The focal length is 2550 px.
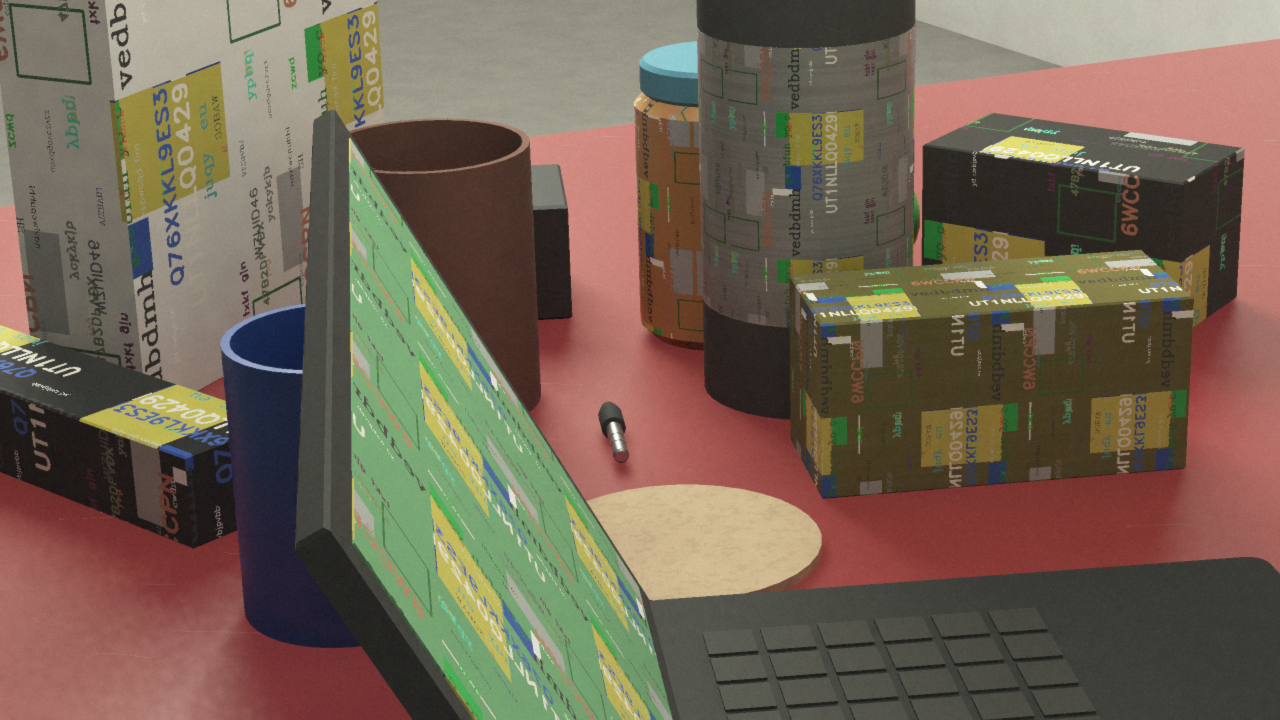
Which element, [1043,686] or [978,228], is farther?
[978,228]

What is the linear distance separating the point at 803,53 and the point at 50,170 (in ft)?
1.023

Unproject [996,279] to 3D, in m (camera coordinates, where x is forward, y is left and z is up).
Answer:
(0.984, -0.137, 0.031)

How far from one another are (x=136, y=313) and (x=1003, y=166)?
15.26 inches

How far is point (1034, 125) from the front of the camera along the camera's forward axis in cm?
118.9

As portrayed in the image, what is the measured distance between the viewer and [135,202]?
103.6 cm

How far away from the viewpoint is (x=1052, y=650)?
0.814 m

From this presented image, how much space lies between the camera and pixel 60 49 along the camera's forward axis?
102.0 cm

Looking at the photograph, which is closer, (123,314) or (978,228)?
(123,314)

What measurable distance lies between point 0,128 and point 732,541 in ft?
12.503

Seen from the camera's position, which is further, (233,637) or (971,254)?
(971,254)

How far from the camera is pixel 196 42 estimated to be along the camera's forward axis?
3.475ft

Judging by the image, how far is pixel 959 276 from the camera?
989mm

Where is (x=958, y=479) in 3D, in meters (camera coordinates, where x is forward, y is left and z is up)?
(0.970, -0.121, -0.045)

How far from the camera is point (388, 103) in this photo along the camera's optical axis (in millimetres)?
4608

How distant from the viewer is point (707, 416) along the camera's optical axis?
1.049 meters

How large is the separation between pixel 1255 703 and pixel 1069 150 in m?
0.419
